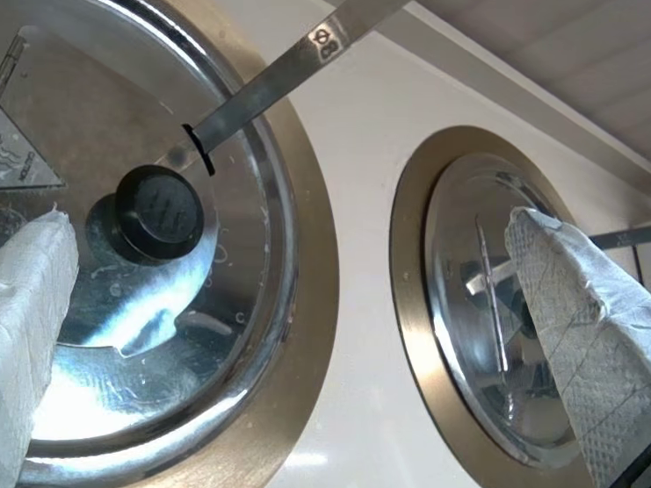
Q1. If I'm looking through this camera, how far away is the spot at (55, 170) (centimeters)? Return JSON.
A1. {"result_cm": 23.8}

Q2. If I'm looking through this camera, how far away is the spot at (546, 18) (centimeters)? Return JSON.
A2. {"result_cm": 49.2}

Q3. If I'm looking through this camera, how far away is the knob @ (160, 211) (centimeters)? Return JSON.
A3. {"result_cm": 24.7}

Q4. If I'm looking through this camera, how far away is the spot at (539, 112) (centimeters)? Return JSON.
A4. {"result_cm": 57.2}

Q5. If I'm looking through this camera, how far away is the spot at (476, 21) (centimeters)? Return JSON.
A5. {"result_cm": 48.5}

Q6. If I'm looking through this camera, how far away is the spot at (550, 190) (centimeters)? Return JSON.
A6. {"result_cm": 55.2}

